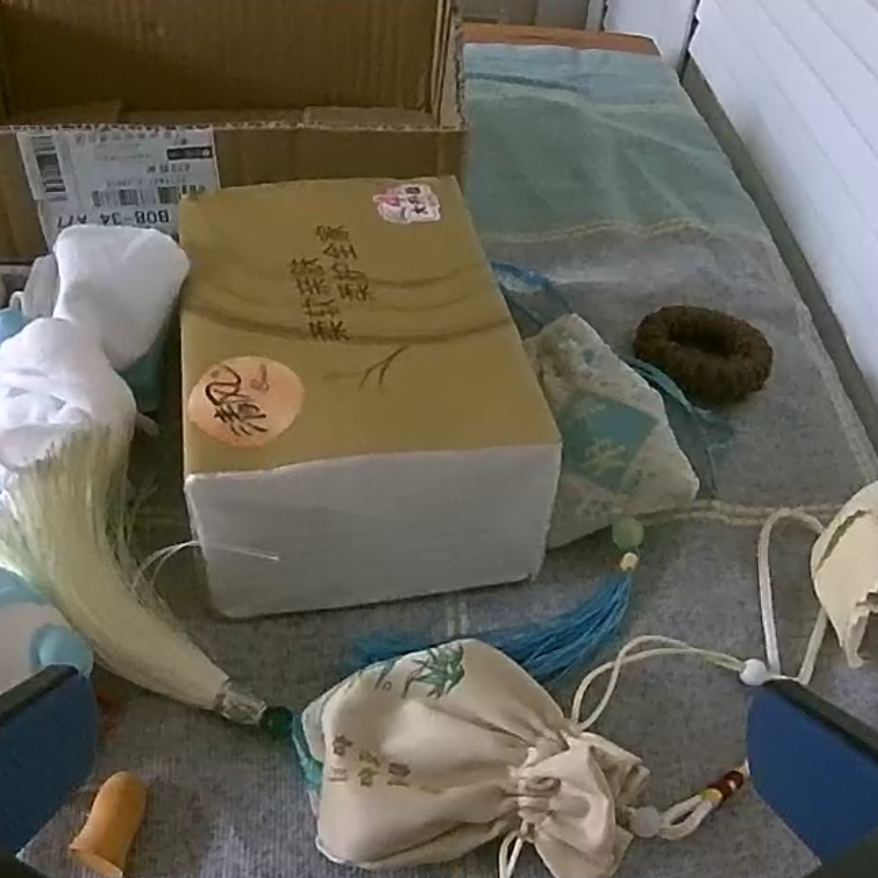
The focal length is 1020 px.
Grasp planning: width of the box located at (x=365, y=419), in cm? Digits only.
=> 9.3
